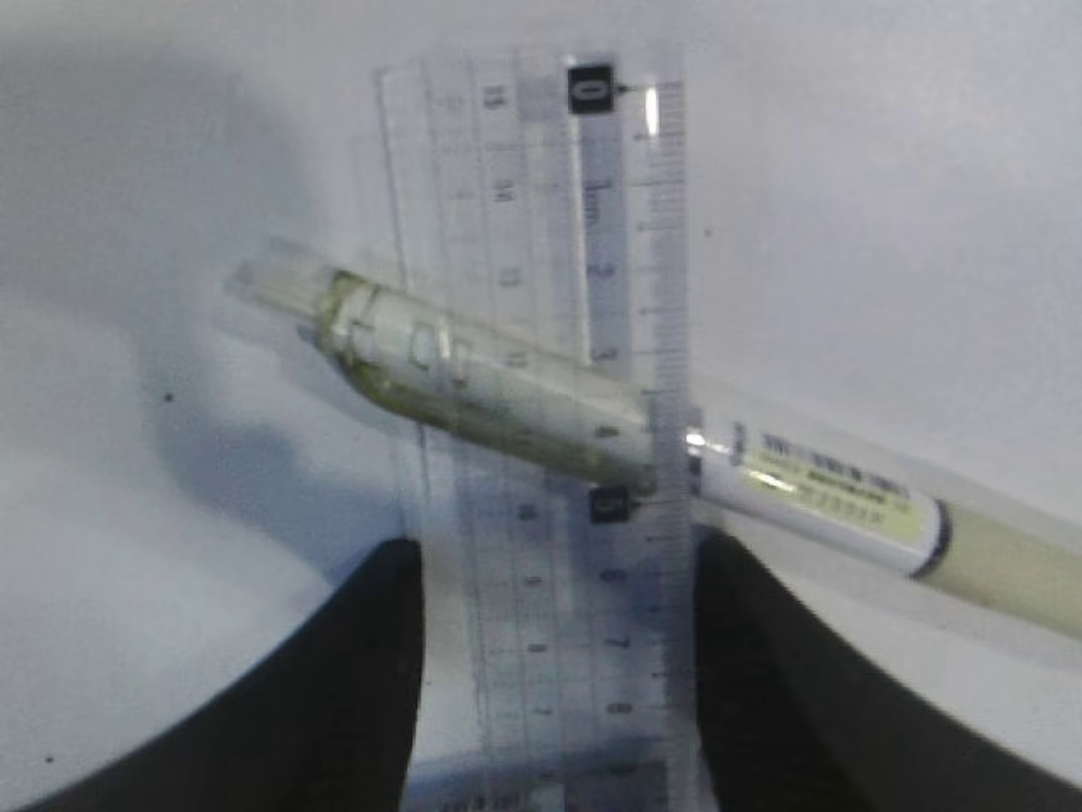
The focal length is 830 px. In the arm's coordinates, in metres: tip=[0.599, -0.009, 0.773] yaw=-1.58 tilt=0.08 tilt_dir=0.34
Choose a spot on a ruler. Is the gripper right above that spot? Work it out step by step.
Ruler: pixel (535, 159)
Where the gripper would land: (558, 594)
Offset right in the picture ≈ -0.004 m
Offset up in the picture ≈ 0.061 m
Picture right, in the arm's axes = (cos(yaw), sin(yaw)) = (cos(-1.58), sin(-1.58)) = (-0.009, -1.000)
Picture up, in the arm's axes = (-sin(yaw), cos(yaw)) = (1.000, -0.009)
Move = offset right × picture right + offset up × picture up = -0.004 × (-0.009, -1.000) + 0.061 × (1.000, -0.009) = (0.061, 0.003) m
New position = tip + move = (0.599, -0.009) + (0.061, 0.003) = (0.660, -0.006) m
Length of the move = √(0.061² + 0.003²) = 0.061 m
Lined up (within 0.02 m)? 0.061 ≥ 0.02, so no
